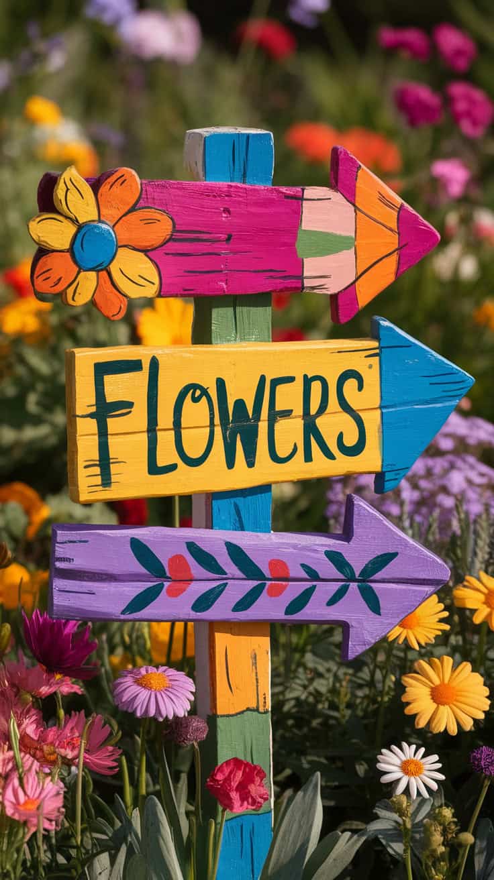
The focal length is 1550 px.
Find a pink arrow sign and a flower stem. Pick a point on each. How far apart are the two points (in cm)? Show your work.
Pink arrow sign: at (223, 237), depth ≈ 125.2 cm
Flower stem: at (143, 766), depth ≈ 127.5 cm
Difference in the image plane ≈ 43.6 cm
Depth difference = 127.5 − 125.2 = 2.3 cm
Total distance = √(difference in the image plane² + depth difference²) = √(43.6² + 2.3²) = 43.7 cm
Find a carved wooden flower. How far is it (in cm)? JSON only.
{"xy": [98, 243], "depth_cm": 120.4}
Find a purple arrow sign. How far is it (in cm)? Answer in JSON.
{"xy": [248, 577], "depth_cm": 129.5}
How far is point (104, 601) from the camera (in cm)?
126.4
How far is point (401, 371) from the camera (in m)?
1.320
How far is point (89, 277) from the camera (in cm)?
121.3
